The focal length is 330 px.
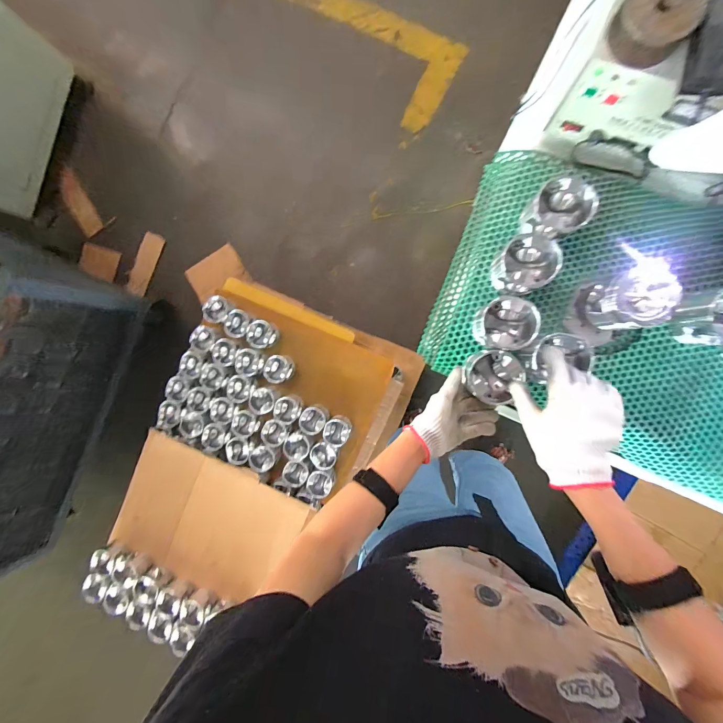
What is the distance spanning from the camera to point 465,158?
1233mm

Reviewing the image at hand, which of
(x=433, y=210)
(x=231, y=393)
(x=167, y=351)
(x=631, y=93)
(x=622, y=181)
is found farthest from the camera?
(x=167, y=351)

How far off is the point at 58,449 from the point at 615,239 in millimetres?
1631

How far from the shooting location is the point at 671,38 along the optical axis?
1.183ft

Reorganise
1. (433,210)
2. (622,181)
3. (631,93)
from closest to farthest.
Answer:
(631,93) → (622,181) → (433,210)

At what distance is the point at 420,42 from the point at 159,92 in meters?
1.247

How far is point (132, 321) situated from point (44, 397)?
0.355 m

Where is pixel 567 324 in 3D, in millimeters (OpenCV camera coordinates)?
(335, -61, 534)

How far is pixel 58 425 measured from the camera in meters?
1.093

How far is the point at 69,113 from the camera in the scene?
1.357 metres

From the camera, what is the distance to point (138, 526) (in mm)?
1065

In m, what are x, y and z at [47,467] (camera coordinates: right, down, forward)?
(-1.067, 0.359, 1.113)

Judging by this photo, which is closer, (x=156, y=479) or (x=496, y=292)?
(x=496, y=292)

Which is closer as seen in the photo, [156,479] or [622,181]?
[622,181]

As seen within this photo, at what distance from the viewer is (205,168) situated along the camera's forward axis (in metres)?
1.329

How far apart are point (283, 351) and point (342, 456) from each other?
1.243ft

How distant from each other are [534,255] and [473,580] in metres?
0.431

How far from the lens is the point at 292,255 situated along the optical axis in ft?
4.437

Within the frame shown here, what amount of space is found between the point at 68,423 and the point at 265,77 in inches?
58.91

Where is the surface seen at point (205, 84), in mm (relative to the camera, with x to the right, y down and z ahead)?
(-588, -1047, 1237)

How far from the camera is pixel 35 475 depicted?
3.550 feet

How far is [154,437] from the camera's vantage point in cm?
102.5

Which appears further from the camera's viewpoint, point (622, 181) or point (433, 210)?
point (433, 210)
